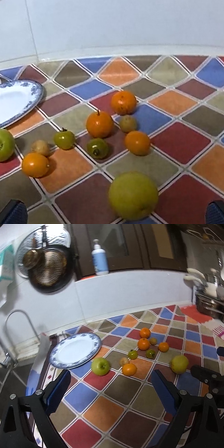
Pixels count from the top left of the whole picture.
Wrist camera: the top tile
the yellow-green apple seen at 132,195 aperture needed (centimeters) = 5
